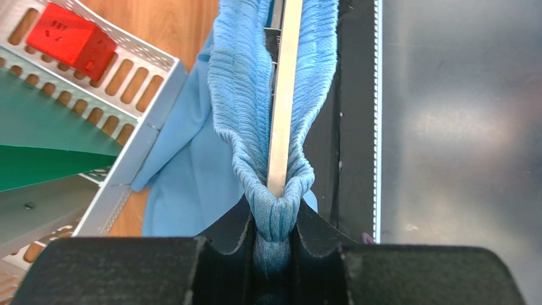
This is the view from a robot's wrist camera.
Need the farther of point x=145, y=28 and point x=206, y=232 from the camera. -> point x=145, y=28
Depth order question: does point x=529, y=91 come after point x=167, y=219 going away from the camera? -> yes
depth from camera for point x=401, y=94
A rough figure will do. -> about 437 millimeters
Which object lies further away from the lens, point x=149, y=111 or point x=99, y=81? -> point x=99, y=81
Give the 3D distance separating point x=206, y=232 and point x=99, y=81. A rough figure will do. -> about 397 millimeters
